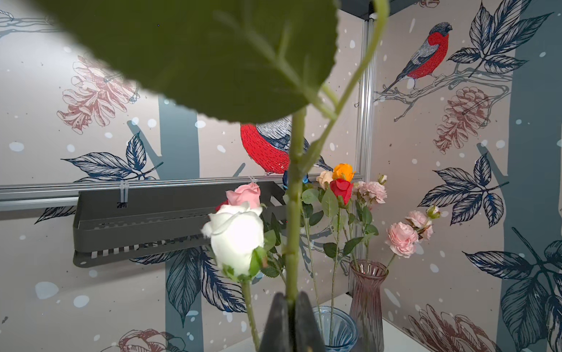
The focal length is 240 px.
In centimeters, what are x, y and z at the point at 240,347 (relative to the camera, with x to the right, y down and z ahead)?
(-10.6, 42.6, 67.5)

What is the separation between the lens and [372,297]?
63.1cm

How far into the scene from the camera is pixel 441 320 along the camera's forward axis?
705 mm

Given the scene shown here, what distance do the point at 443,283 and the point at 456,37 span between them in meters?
0.633

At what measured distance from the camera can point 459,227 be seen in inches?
25.33

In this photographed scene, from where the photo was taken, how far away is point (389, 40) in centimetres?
79.0

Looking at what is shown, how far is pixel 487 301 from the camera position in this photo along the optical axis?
0.606 metres

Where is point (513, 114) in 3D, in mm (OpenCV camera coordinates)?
(532, -132, 531)

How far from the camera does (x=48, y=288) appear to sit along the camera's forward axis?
0.483 m

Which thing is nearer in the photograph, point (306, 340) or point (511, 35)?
point (306, 340)

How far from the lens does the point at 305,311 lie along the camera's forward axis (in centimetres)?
8.2

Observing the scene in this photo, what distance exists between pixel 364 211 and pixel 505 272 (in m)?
0.340

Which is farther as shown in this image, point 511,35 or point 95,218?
point 511,35

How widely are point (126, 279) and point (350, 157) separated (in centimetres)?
73.4

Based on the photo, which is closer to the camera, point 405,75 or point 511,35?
point 511,35

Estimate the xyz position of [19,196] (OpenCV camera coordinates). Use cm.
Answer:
(-42.5, 3.0, 41.3)

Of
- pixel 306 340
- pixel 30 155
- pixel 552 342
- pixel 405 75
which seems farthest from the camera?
pixel 405 75

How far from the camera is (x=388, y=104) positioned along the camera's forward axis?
2.635 feet

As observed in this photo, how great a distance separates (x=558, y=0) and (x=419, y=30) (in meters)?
0.292

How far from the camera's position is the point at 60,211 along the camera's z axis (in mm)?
478

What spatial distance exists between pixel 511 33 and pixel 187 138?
78.3 centimetres

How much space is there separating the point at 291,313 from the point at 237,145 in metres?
0.599

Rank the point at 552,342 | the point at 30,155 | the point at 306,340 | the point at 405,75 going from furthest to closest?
1. the point at 405,75
2. the point at 552,342
3. the point at 30,155
4. the point at 306,340
